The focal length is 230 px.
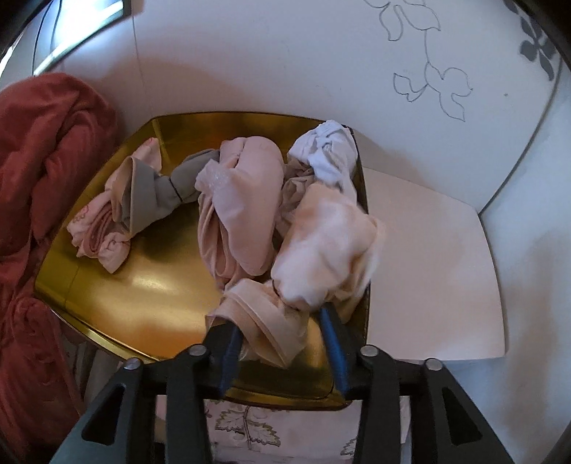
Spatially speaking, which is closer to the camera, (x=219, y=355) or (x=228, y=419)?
(x=219, y=355)

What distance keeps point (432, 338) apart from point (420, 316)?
26 mm

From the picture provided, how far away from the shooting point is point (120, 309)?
15.5cm

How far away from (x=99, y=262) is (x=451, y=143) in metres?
0.45

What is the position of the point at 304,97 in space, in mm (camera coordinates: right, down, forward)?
(22, -161, 232)

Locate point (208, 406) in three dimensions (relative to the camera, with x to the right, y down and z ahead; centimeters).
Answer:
(-10.9, 24.3, 23.2)

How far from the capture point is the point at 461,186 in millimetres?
260

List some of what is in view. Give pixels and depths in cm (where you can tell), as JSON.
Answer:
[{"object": "pink garment", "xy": [244, 205]}, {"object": "gold tray", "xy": [137, 304], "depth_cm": 16.1}, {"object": "peach garment", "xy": [327, 242]}, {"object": "red quilt", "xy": [35, 175]}]

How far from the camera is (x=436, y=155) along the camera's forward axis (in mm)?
241

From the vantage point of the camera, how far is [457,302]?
0.18 metres

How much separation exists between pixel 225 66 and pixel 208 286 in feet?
0.82

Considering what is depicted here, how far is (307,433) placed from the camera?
0.22 metres

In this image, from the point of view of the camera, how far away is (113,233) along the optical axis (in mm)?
174

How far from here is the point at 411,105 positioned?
0.20 metres

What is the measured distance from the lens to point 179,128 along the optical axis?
27.8 cm

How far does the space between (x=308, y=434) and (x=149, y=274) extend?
0.29 metres

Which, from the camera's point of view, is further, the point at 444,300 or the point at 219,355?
the point at 444,300

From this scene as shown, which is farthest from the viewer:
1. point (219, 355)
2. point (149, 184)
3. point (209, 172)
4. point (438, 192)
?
point (438, 192)
